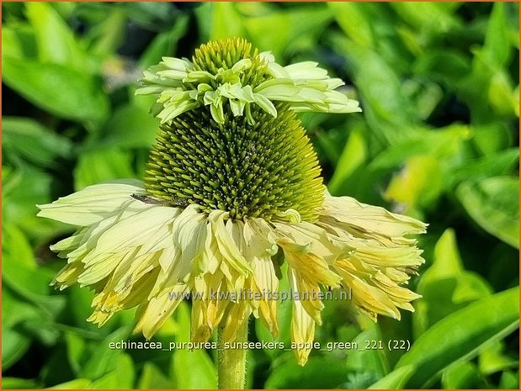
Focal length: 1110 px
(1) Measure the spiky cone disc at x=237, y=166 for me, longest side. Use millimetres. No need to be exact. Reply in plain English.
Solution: It comes to about 37 mm.
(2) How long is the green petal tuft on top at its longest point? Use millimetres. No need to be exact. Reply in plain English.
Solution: 46 mm, roughly.
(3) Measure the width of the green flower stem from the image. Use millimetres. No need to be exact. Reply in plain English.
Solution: Maybe 6 mm.
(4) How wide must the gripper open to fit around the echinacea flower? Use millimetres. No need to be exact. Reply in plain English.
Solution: Maybe 80 mm.
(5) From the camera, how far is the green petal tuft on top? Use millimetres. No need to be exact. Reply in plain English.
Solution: It's 230 mm away.
